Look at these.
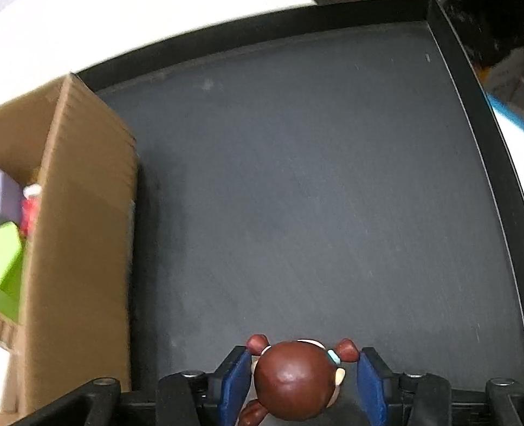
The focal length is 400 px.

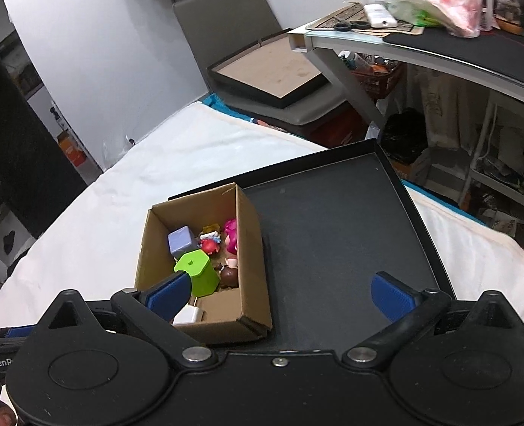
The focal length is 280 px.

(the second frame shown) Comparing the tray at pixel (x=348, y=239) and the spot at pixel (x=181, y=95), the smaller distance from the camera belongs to the tray at pixel (x=348, y=239).
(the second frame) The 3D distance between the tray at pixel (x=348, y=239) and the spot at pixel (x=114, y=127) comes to 157.4 centimetres.
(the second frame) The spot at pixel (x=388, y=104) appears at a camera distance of 71.6 centimetres.
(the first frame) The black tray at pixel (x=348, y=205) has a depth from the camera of 23.6 centimetres.
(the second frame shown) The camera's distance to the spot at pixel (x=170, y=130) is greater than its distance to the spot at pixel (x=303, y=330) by 42.3 centimetres.
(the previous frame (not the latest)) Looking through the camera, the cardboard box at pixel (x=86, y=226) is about 19.5 centimetres away.
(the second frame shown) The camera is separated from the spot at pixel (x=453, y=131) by 56.2 centimetres.
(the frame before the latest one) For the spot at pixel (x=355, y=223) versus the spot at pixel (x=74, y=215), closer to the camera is the spot at pixel (x=74, y=215).
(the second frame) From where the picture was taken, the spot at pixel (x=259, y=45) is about 88.3 centimetres away.
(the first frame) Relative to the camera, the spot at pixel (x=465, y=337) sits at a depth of 19.1 centimetres.
